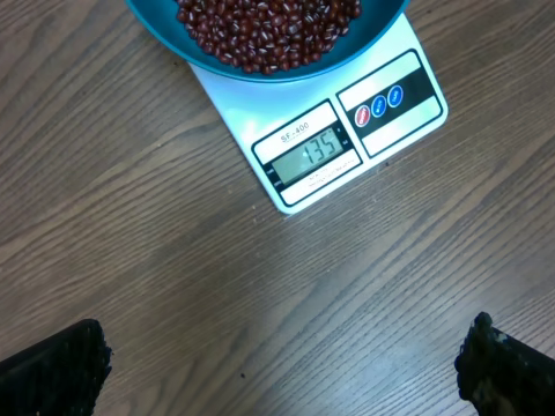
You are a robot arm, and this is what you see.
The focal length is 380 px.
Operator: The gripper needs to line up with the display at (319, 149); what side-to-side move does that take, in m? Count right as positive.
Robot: 0.022
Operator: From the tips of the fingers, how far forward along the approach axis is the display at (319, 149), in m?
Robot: 0.205
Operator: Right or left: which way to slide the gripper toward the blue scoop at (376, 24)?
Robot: right
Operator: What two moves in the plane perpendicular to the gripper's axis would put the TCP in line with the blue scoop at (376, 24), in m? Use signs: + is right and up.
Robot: 0.049, 0.073
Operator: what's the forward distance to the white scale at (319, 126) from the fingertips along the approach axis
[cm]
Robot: 20.8
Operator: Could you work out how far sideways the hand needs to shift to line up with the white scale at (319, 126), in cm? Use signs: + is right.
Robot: 2.1
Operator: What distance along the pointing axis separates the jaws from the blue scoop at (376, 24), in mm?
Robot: 168
